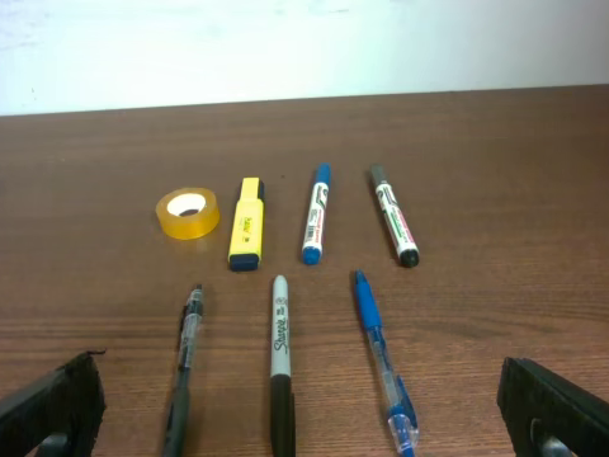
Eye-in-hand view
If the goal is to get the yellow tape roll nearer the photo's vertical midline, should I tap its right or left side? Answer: Left.
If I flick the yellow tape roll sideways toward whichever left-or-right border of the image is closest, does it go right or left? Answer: Left.
